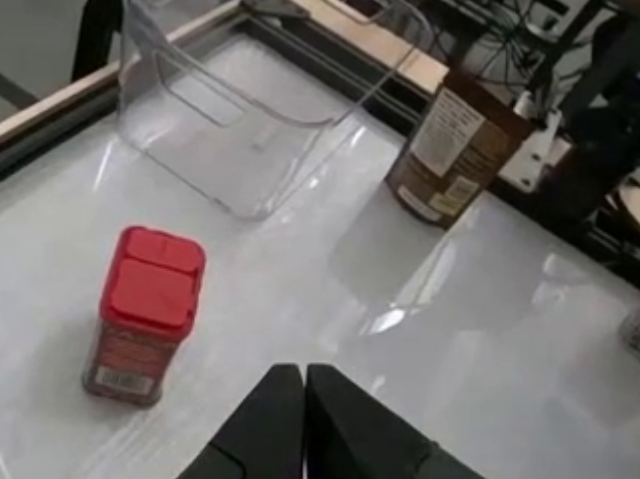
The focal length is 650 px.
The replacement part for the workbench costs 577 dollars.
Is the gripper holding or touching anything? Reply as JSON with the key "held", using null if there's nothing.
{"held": null}
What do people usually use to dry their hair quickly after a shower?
A hair dryer
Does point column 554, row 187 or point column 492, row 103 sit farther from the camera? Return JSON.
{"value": "point column 554, row 187"}
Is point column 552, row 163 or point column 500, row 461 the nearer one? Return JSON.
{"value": "point column 500, row 461"}
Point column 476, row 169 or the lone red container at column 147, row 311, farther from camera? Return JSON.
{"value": "point column 476, row 169"}
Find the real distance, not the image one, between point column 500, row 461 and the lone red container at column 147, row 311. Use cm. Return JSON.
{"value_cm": 27.0}
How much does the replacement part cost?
The replacement part costs 577 dollars.
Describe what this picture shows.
A black gripper points at a shiny white work surface with a red-topped container, a clear plastic bin and a brown container on it, with cables and equipment behind.
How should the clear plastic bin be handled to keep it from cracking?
Gently, without squeezing hard
